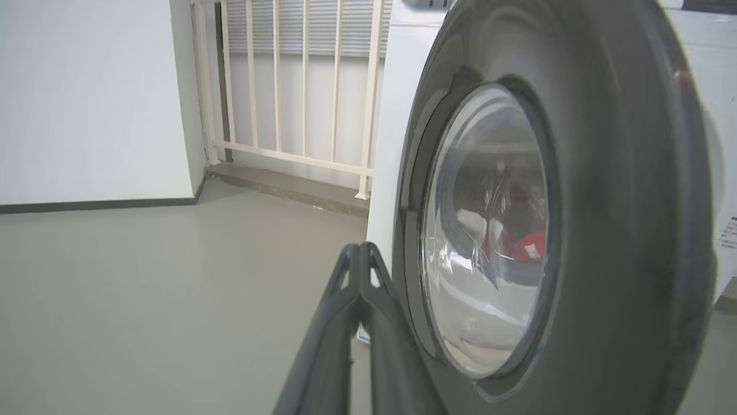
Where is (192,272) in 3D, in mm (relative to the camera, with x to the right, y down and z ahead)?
(-566, 228, 902)

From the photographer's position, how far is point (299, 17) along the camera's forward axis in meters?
1.19

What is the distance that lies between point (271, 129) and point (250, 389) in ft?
3.85

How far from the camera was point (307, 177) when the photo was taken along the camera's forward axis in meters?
1.56

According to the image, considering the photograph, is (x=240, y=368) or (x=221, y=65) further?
(x=221, y=65)

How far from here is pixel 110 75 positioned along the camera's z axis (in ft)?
3.62

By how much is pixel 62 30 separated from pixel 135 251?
3.063 ft

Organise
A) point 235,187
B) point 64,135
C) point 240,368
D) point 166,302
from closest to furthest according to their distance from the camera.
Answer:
point 240,368
point 166,302
point 64,135
point 235,187

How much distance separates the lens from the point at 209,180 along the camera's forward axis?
5.737ft

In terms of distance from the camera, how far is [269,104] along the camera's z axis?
1.38 metres

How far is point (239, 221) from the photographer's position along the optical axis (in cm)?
127.4

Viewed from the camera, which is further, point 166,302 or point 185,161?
point 185,161

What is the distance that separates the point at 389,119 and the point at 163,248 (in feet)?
3.26

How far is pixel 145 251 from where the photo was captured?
3.244 ft

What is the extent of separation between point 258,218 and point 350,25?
0.93 metres

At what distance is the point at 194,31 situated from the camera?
1.32 metres

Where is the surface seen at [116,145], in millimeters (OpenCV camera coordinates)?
(-1099, -253, 1191)

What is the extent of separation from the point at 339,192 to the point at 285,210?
289 mm

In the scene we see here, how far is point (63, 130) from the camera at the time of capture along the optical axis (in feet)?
3.66

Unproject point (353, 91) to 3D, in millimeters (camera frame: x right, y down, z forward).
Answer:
(-57, -486, 1227)

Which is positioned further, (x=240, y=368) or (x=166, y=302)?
(x=166, y=302)

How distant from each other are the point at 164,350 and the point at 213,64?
1344 mm

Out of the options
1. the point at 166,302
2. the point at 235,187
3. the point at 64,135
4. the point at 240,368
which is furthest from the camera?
the point at 235,187
